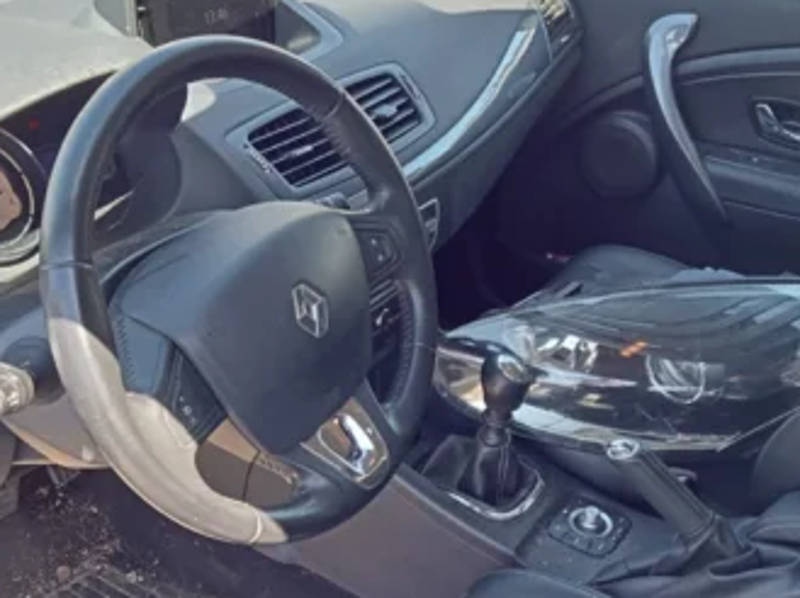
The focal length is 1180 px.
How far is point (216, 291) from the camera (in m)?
0.82
